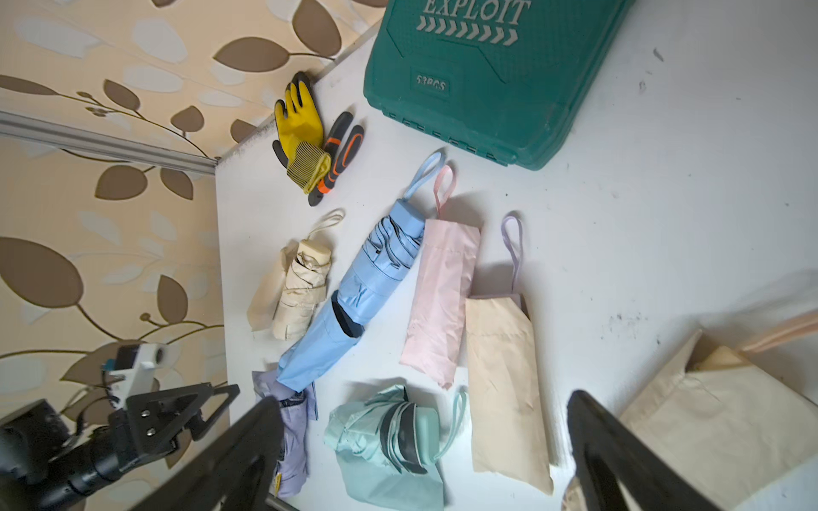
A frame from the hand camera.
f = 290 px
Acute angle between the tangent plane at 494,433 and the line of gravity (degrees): 79
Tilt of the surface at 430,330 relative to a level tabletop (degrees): 4
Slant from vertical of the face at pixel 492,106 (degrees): 86
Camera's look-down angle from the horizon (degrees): 53
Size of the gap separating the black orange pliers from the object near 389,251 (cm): 11
